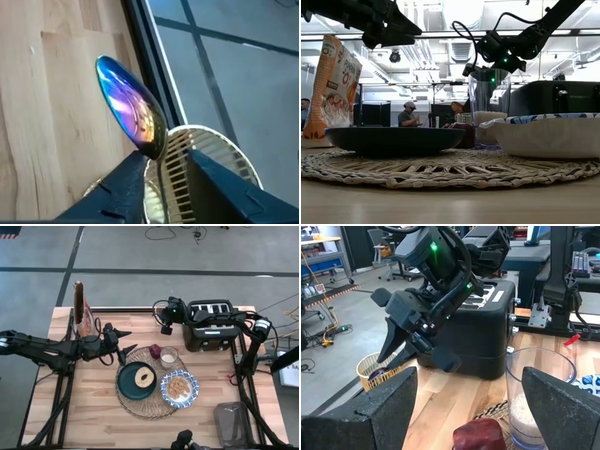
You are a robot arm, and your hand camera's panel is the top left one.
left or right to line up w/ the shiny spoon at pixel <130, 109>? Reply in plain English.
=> Measured against the claw, the shiny spoon at pixel <130, 109> lies left.
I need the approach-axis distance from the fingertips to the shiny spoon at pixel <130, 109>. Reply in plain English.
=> The along-axis distance from the fingertips to the shiny spoon at pixel <130, 109> works out to 0.6 centimeters.
